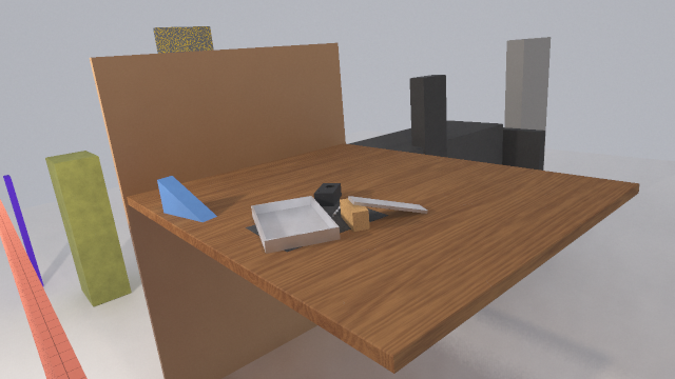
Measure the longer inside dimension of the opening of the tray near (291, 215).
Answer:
9.6 in.
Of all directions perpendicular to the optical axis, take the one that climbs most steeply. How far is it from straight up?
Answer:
17°.
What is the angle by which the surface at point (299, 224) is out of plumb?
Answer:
90°.
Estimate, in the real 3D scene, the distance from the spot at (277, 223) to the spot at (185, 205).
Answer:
10.9 in.
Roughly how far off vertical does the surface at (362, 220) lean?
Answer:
0°.
